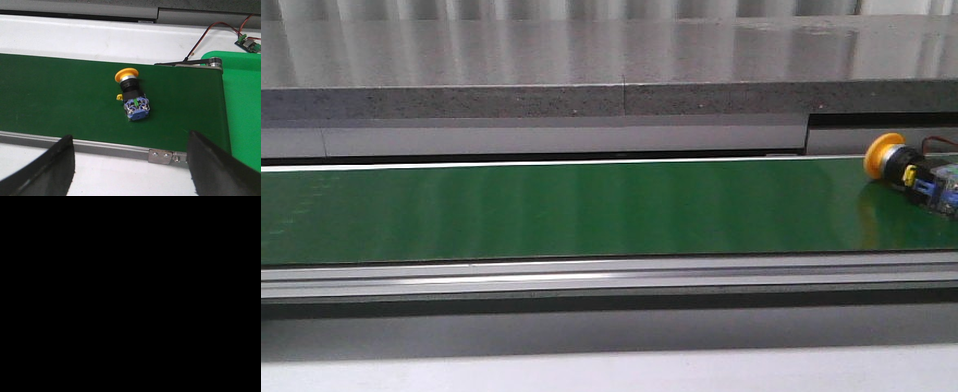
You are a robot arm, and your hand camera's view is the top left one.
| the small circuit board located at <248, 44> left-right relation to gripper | right |
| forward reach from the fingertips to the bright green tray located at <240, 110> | 23.9 cm |
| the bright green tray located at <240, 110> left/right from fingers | right 19.9 cm |
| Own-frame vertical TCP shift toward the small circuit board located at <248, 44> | up |
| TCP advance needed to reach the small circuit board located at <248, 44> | 35.6 cm |
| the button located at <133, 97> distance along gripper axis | 16.8 cm |
